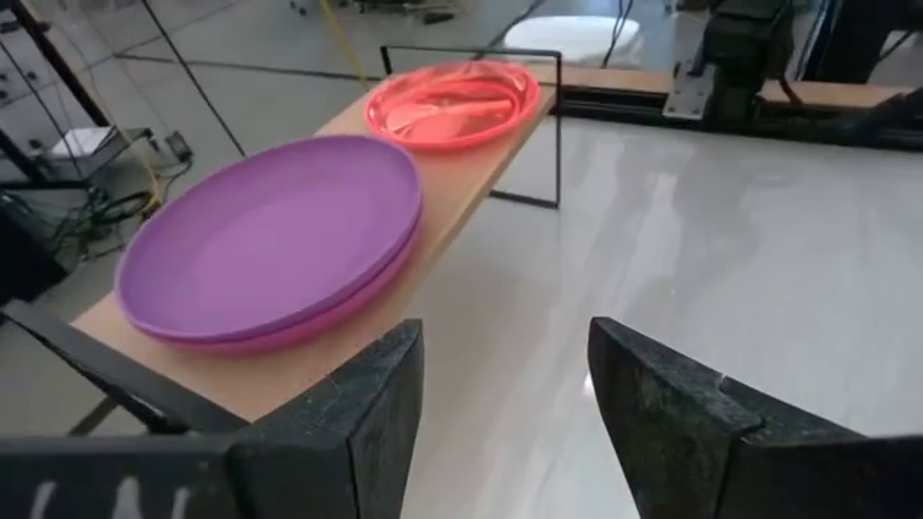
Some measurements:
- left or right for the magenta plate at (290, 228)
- Left.
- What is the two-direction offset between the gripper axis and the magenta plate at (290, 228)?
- 5.3 inches to the left and 1.4 inches down.
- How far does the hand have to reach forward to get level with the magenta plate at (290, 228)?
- 8.8 inches.
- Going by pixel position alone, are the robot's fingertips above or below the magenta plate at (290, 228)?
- Below.
